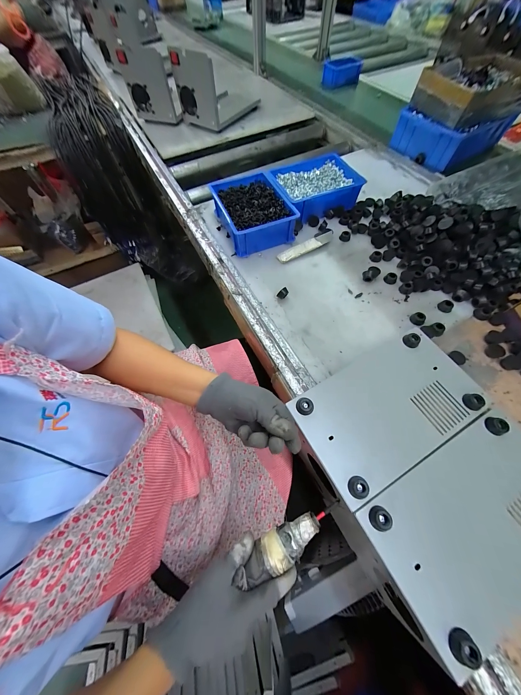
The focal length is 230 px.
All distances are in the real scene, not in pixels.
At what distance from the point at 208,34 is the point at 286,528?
227.6 cm

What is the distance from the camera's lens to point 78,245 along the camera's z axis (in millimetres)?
1106

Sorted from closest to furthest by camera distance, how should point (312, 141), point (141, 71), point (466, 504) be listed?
point (466, 504), point (141, 71), point (312, 141)

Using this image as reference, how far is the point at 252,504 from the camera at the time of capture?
0.40 metres

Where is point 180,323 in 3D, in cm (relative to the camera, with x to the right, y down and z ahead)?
(-47.7, -14.1, 134.9)

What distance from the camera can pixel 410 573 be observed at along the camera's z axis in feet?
0.83

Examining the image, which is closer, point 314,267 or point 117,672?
point 117,672

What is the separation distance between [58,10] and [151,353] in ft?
7.86

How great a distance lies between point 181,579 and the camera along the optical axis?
0.32m

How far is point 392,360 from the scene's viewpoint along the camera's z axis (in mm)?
373

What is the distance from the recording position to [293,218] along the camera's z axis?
18.70 inches

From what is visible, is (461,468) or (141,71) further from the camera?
(141,71)

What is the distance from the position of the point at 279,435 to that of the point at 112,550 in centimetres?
18.9

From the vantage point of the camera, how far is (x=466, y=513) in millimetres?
277

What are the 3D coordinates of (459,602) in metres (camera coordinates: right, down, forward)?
(0.209, 0.268, 0.240)

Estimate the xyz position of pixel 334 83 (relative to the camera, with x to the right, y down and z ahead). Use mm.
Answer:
(326, -1158, 999)

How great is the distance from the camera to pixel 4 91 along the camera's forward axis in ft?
2.57

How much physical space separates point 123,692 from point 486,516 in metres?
0.42

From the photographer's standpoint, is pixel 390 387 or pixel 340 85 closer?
pixel 390 387

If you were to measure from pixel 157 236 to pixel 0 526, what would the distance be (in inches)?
55.68

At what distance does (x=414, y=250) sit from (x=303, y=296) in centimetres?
25.0

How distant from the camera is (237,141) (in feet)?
2.53

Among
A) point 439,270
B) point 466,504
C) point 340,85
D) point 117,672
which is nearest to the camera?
point 117,672
